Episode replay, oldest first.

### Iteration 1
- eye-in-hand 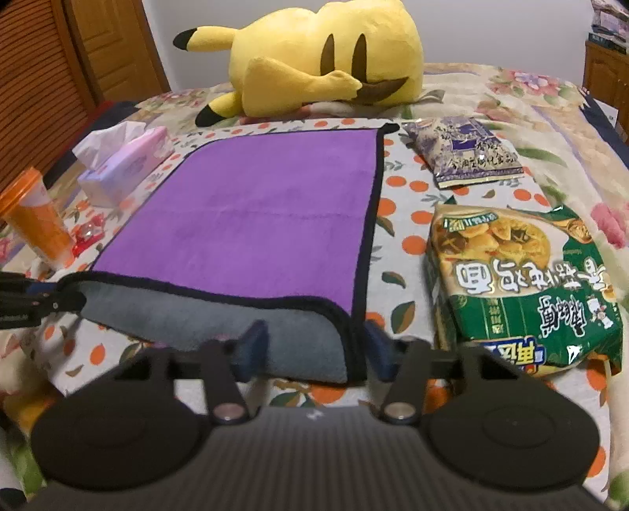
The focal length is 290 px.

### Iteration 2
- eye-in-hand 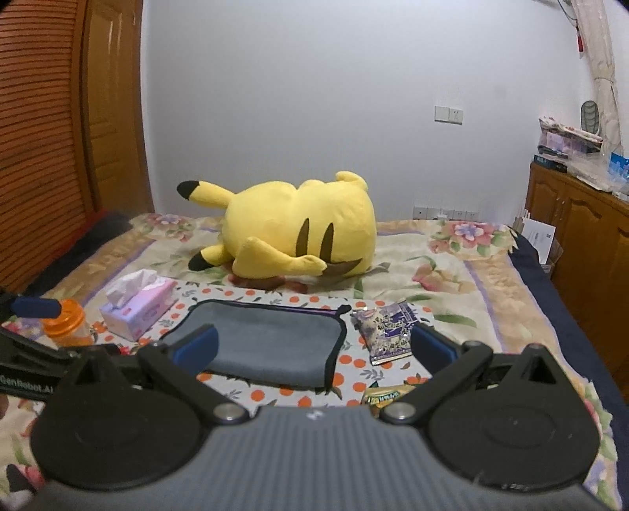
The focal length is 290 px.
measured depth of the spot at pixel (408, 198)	65 inches
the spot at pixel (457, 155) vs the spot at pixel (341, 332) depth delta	39 inches
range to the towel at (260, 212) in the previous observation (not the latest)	11 inches
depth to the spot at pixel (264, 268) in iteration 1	9 inches
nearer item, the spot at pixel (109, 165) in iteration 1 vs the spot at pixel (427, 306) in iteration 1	the spot at pixel (427, 306) in iteration 1
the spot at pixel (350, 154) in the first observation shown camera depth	13 inches
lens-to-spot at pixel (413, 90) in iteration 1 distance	18 inches
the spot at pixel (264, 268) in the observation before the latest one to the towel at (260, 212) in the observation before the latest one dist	3 inches
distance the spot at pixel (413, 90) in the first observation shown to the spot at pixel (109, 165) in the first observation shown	21 inches
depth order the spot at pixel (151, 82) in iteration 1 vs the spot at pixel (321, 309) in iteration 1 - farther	the spot at pixel (151, 82) in iteration 1
